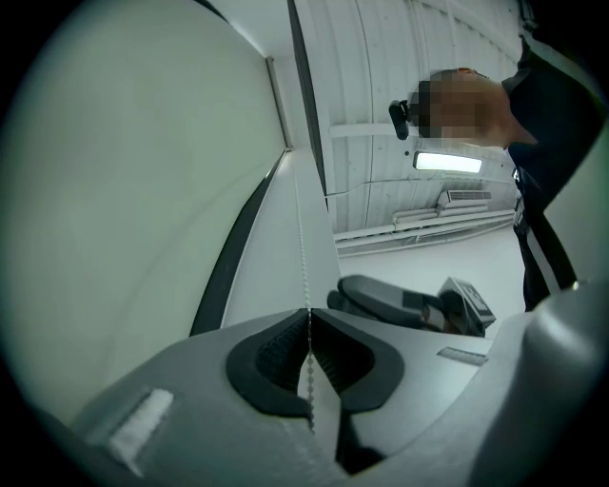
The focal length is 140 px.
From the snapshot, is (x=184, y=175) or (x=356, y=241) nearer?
(x=184, y=175)

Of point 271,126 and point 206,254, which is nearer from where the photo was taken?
point 206,254

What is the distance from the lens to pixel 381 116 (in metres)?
1.049

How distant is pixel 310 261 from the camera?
28.9 centimetres

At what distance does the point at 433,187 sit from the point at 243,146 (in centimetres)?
231.0

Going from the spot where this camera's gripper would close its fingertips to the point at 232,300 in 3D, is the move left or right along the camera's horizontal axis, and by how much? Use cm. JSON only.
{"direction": "left", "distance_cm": 15.0}

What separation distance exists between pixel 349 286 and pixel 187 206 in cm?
27.8

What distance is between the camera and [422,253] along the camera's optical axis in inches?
71.15

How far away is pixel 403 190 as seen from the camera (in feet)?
5.254

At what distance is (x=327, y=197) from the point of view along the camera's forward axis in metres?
1.507

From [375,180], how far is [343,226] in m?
0.780

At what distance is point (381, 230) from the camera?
64.85 inches

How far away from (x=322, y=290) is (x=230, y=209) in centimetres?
29.7

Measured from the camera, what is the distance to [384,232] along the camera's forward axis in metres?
1.661

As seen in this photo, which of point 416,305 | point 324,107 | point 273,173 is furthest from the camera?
point 324,107

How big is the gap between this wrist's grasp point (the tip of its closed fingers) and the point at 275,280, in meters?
0.180

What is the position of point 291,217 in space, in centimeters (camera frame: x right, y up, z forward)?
(-3.6, 6.5, 40.3)

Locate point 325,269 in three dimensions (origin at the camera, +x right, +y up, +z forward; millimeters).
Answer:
(41, -56, 266)

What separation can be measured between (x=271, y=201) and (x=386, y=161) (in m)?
1.560

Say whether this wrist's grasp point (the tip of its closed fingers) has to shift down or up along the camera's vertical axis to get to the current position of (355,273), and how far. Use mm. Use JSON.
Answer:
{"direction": "down", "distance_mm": 401}

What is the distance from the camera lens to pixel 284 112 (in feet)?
2.769

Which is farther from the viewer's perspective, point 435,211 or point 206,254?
point 435,211

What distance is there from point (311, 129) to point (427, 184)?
5.429ft

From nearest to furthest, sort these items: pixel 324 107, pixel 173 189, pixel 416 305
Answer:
pixel 416 305
pixel 173 189
pixel 324 107

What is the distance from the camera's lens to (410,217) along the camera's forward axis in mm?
1684

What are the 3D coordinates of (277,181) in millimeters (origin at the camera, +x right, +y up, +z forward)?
(-123, 272, 627)

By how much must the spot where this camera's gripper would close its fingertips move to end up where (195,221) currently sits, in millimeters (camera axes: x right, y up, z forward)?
(-208, 89, 117)
